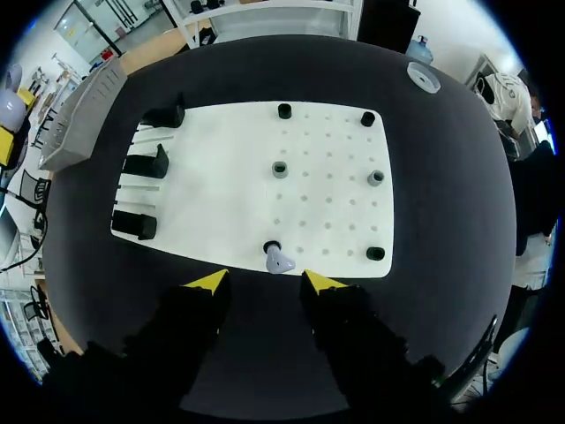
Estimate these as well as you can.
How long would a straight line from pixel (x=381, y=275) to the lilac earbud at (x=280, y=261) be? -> Somewhere around 0.090m.
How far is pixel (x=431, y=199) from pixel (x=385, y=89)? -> About 0.143m, straight-line.
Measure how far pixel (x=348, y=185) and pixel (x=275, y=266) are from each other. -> Just about 0.088m.
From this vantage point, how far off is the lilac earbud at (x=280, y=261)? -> Roughly 0.107m from the viewpoint.
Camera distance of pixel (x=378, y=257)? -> Close to 0.119m.
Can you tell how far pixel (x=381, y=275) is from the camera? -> It's 0.126m away.
